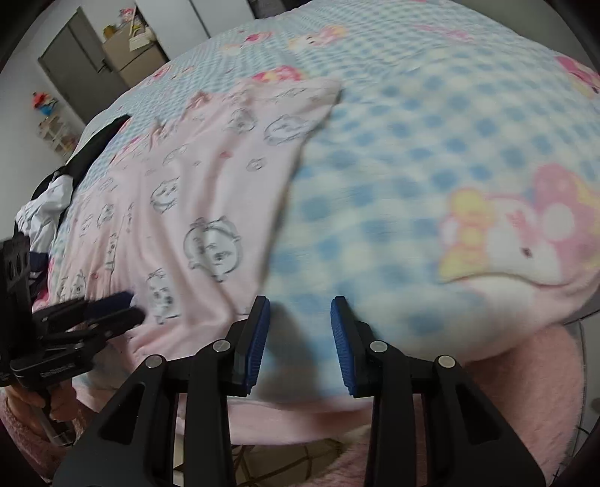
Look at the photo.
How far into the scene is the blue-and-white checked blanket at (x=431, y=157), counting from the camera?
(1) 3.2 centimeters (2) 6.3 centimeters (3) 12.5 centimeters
(3)
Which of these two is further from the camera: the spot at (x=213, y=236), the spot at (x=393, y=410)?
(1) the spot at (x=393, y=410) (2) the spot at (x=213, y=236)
(2)
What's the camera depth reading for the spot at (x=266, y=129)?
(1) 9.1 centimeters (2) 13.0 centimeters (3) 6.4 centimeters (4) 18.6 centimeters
(4)
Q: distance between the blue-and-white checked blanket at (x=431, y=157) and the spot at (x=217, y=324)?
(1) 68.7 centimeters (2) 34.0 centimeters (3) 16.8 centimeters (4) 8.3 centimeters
(3)
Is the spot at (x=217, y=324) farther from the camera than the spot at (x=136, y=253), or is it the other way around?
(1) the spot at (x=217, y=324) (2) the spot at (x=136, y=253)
(2)
